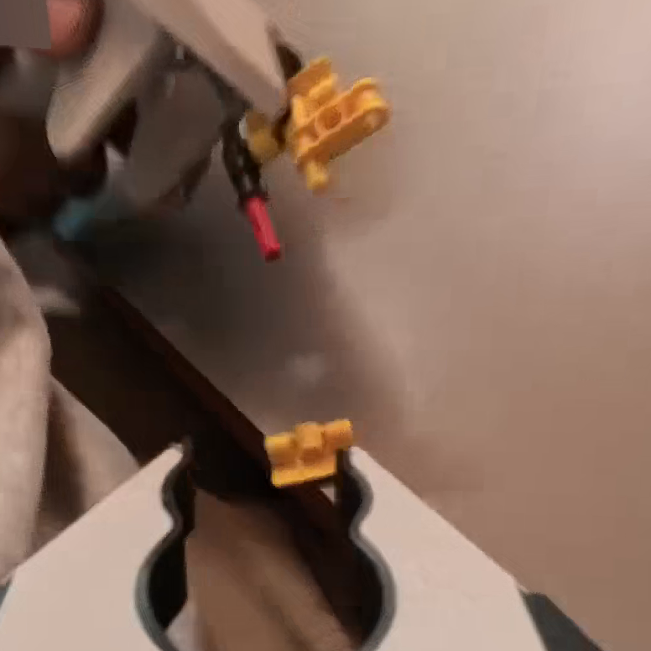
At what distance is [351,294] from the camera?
9.07 inches

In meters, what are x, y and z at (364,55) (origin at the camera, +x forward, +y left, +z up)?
(0.320, -0.013, 0.103)

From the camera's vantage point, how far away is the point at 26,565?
8.8 cm

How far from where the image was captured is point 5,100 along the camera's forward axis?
0.775 ft

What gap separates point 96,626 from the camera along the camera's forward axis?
0.08 m

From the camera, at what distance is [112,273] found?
0.27 metres

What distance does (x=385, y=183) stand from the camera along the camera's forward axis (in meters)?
0.26

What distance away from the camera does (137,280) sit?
259 mm

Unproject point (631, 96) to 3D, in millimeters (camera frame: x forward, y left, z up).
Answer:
(263, -99, 70)

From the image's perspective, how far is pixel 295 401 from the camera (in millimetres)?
205

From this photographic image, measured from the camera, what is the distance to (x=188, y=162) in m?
0.22
